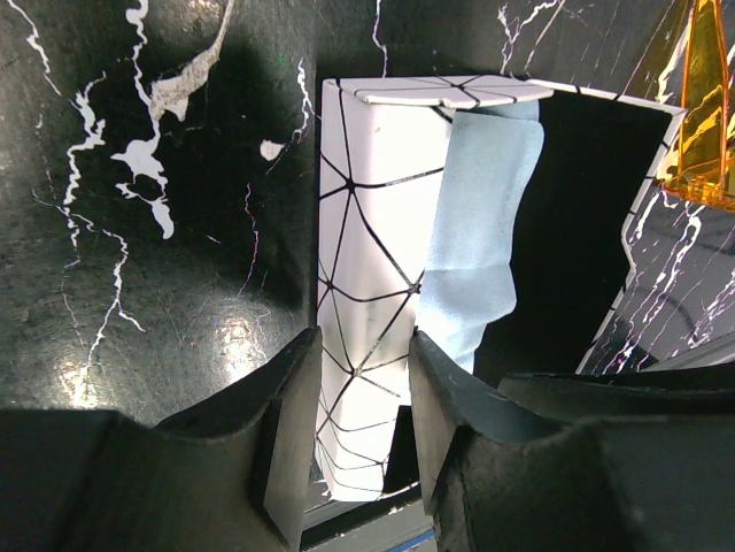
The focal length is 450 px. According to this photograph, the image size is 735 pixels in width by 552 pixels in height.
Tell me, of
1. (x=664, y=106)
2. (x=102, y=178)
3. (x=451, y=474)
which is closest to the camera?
(x=451, y=474)

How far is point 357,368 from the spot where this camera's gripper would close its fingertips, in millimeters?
11

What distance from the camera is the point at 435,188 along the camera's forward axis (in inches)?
4.45

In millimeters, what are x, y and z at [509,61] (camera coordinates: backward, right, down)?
(-135, 43, -67)

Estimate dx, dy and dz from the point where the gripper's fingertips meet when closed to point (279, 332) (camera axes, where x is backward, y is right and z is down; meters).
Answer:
(-0.007, -0.029, -0.001)

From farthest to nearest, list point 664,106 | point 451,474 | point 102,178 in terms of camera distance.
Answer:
point 664,106, point 102,178, point 451,474

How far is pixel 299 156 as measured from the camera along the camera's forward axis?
0.122 meters

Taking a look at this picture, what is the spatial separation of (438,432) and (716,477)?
0.209 feet

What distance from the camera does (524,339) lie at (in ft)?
0.627

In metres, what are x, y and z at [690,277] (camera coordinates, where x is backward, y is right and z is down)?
(-0.293, 0.213, -0.002)

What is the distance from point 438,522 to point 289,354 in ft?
0.172

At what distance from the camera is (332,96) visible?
109 mm

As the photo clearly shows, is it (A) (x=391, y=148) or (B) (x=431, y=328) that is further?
(B) (x=431, y=328)

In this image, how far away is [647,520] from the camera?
0.031 meters

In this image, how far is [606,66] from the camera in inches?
6.06

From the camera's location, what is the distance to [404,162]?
0.107 m

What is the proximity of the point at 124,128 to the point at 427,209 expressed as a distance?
0.242ft

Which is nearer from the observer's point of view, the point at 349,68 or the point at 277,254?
the point at 349,68

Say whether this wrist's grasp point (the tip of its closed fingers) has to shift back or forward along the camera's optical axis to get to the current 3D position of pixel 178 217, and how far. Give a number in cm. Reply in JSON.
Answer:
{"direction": "back", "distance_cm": 3.2}

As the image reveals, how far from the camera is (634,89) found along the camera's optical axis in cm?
16.7

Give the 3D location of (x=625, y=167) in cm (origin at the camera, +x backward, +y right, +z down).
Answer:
(-14.3, 8.2, -3.6)

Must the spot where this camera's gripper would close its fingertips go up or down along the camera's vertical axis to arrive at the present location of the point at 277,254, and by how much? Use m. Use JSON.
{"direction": "up", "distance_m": 0.027}

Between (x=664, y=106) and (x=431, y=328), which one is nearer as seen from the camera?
(x=664, y=106)

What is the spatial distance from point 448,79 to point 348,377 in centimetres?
9.4

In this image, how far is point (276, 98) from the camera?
0.111 metres

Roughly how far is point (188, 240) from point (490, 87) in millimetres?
91

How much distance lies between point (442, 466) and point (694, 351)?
1.327 ft
